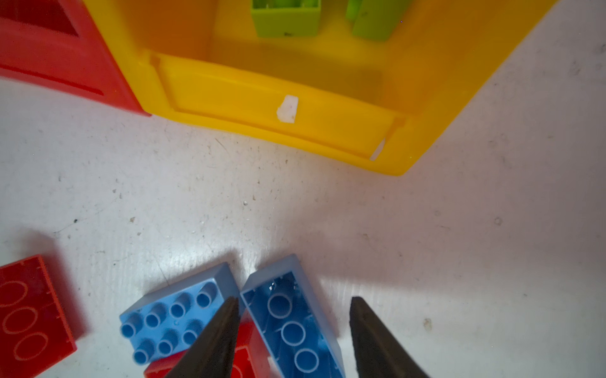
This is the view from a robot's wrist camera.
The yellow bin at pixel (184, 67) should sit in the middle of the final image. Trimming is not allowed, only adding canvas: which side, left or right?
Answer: left
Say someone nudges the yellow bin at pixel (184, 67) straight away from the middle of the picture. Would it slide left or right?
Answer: left
